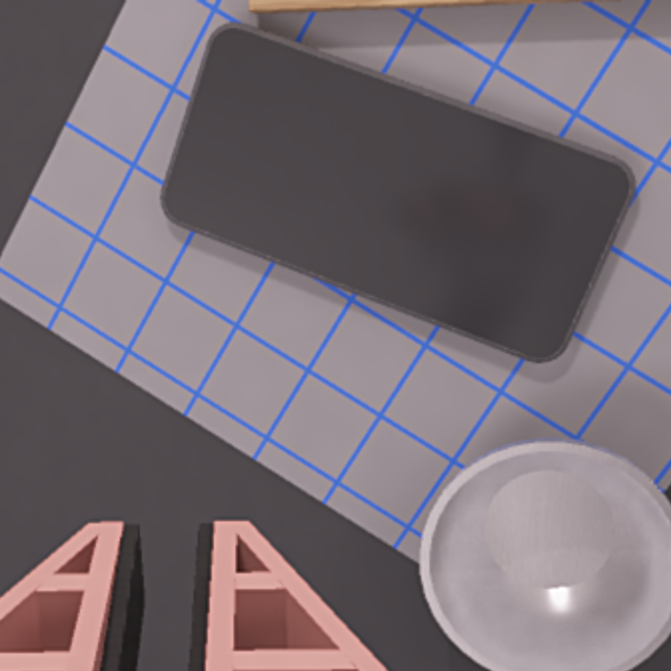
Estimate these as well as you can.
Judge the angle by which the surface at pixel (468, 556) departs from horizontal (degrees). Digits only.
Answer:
48
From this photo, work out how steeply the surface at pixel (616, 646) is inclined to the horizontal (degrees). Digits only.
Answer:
76
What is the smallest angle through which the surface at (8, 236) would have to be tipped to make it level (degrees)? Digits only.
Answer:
5
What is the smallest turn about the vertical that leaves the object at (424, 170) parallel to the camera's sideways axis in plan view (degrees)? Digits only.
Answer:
20
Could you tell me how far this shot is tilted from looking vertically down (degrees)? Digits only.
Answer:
15
